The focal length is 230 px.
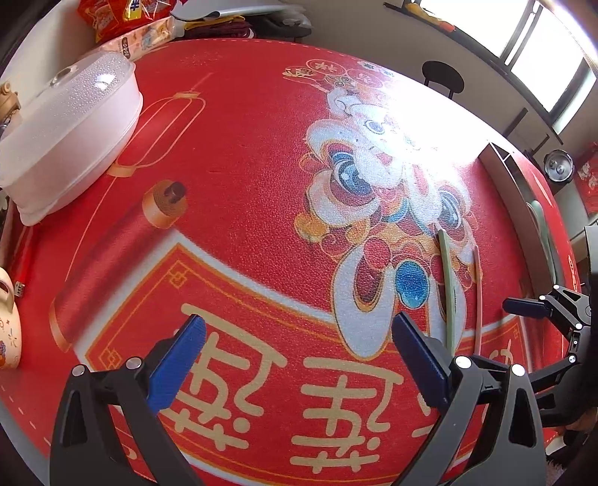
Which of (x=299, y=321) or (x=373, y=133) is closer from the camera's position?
(x=299, y=321)

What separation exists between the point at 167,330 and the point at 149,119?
0.240m

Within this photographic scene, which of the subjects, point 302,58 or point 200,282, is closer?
point 200,282

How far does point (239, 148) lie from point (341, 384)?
20.8cm

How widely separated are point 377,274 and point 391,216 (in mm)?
59

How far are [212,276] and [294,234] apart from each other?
65 millimetres

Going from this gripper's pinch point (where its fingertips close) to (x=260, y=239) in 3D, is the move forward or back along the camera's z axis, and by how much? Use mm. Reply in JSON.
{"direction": "forward", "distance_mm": 30}

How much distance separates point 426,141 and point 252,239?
0.891 ft

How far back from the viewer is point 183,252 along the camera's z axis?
0.484 ft

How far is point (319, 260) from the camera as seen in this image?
0.161m

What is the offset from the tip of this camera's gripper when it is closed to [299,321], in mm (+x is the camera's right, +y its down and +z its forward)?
(2, 11, 11)

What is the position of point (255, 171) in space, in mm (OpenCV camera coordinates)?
(-35, -65, 186)

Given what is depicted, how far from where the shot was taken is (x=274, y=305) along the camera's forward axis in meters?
0.143

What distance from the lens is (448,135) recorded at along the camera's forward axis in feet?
0.951

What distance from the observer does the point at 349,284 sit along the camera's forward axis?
157 millimetres

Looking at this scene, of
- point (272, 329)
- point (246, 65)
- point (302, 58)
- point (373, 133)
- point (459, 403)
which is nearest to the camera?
point (459, 403)

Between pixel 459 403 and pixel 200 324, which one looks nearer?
pixel 459 403

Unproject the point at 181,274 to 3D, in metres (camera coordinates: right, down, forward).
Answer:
(-0.078, 0.017, 0.141)

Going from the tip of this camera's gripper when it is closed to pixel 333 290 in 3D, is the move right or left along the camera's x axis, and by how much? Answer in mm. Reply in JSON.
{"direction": "right", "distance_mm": 25}

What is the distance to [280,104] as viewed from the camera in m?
0.236

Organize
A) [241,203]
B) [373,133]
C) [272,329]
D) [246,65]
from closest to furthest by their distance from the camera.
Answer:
[272,329] → [241,203] → [373,133] → [246,65]

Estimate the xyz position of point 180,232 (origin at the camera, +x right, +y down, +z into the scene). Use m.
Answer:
(-0.085, -0.012, 0.153)

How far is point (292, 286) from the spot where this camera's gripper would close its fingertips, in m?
0.022

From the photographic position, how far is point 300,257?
0.525 ft

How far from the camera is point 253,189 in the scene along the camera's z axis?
17.8 centimetres

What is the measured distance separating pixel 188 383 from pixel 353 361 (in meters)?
0.106

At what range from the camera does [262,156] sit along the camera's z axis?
194mm
